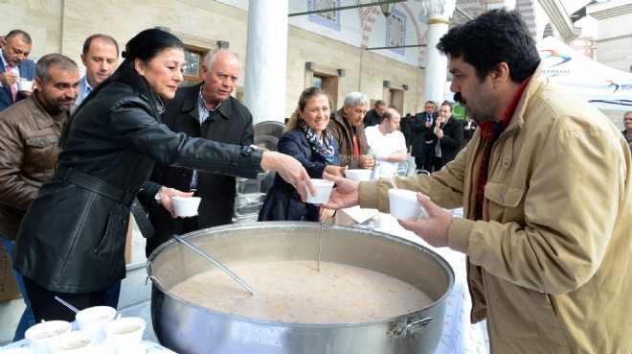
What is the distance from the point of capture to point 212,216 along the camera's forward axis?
262 cm

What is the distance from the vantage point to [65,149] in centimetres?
159

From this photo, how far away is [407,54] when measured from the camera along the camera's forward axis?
56.1ft

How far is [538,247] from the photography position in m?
1.10

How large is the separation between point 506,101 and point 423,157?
6.39 m

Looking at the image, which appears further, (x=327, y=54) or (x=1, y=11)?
(x=327, y=54)

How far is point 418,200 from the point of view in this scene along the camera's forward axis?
1.33m

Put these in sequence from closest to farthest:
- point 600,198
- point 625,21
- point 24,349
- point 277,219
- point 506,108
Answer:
1. point 24,349
2. point 600,198
3. point 506,108
4. point 277,219
5. point 625,21

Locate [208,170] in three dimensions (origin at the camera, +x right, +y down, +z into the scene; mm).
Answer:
(-348, -22, 1456)

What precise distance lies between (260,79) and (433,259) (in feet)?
12.5

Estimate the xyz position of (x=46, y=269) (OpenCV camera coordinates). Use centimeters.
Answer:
(-91, 31, 153)

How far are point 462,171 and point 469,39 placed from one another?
2.01ft

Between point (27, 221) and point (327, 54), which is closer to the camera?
point (27, 221)

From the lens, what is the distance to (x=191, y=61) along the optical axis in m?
9.50

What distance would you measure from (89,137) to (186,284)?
23.5 inches

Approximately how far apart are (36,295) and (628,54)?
20.7m

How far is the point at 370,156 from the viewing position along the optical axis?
134 inches

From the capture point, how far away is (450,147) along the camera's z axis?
701cm

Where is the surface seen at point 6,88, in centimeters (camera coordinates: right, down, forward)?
(-257, -73, 374)

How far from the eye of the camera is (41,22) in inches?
264

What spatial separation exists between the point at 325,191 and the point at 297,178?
0.47 feet

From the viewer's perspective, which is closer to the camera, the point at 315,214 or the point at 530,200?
the point at 530,200

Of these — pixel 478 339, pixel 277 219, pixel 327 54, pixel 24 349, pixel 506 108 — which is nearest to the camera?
pixel 24 349
